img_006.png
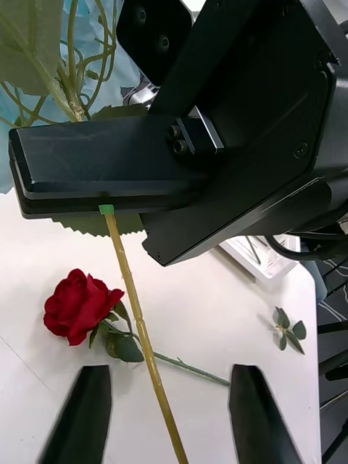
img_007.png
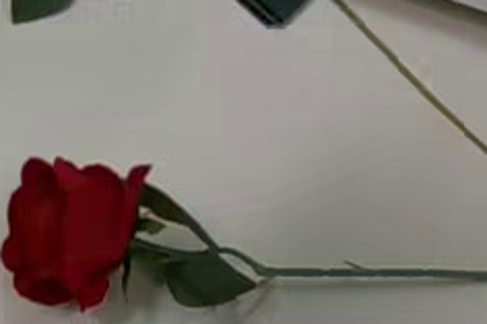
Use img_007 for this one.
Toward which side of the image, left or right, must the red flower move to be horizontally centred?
right
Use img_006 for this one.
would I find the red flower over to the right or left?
left
